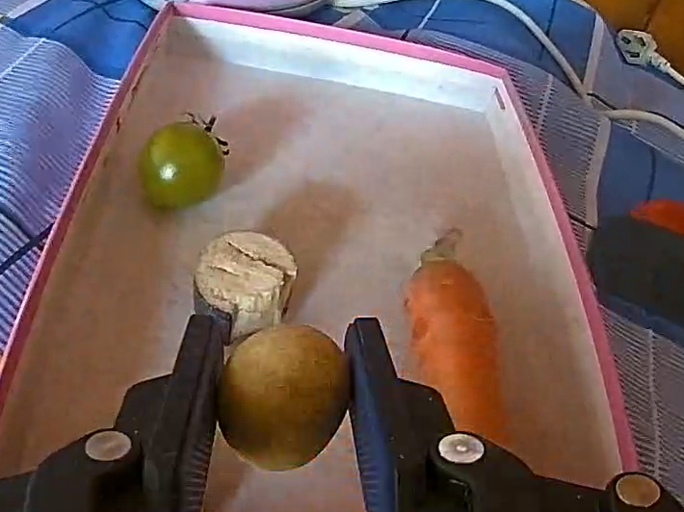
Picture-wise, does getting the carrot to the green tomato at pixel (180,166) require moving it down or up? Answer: Up
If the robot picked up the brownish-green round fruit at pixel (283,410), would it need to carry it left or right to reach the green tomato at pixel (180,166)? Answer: Left
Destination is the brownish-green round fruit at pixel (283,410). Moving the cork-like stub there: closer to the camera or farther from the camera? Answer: Closer
